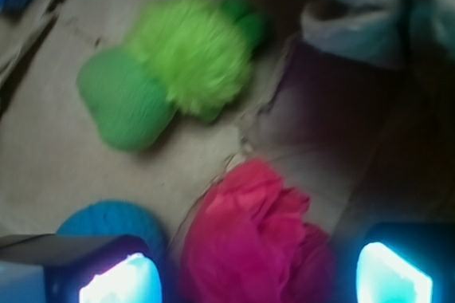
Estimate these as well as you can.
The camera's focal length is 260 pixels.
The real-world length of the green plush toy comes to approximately 7 cm.
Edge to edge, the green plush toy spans 4 cm.
